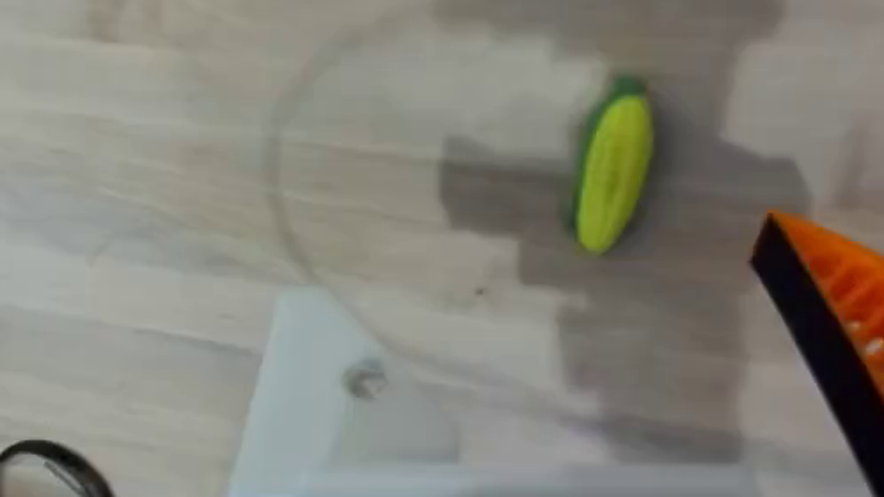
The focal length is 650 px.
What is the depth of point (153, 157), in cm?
41.8
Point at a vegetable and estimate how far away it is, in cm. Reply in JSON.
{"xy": [613, 165], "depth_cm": 32.2}
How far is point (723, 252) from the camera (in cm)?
35.2
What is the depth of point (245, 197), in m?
0.406
